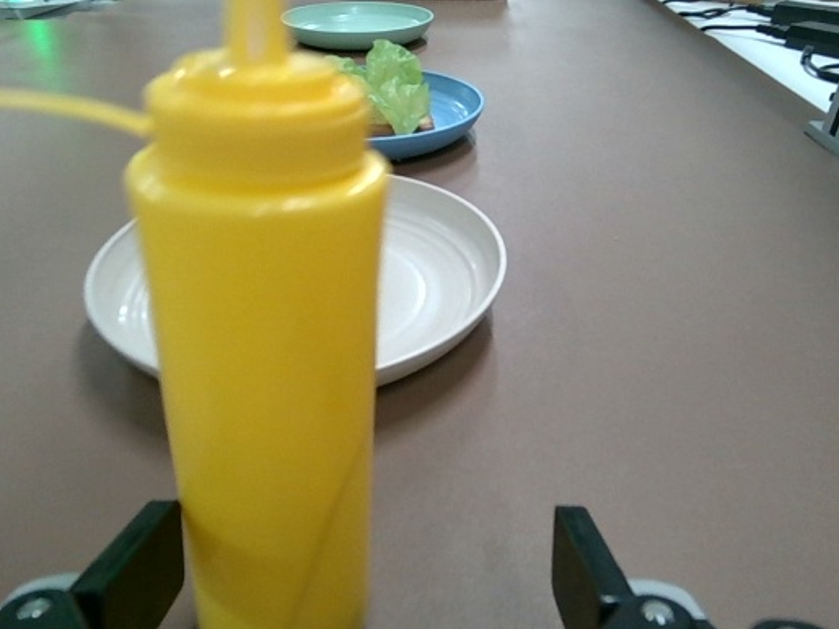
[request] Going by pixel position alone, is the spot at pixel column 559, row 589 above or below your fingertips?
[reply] below
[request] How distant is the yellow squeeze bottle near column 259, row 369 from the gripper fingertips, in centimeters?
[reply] 7.2 cm
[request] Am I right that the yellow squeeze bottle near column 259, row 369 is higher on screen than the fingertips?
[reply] yes
